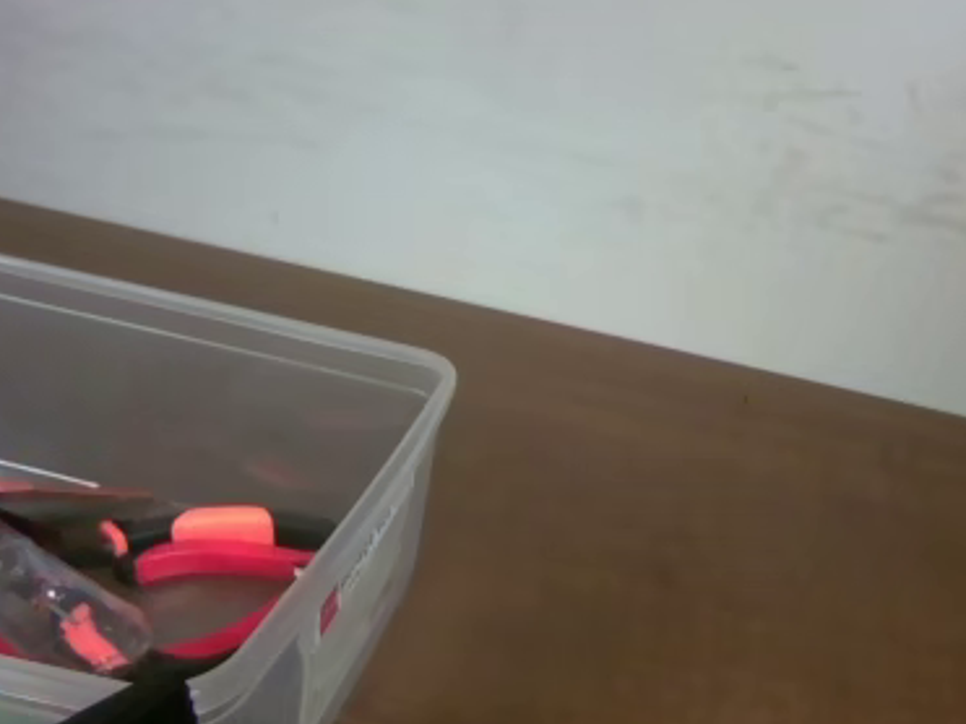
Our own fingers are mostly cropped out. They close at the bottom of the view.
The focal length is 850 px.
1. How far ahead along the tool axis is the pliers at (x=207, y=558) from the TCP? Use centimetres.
Approximately 20.8 centimetres
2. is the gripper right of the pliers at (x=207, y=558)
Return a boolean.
True
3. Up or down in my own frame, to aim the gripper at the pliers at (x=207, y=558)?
Down
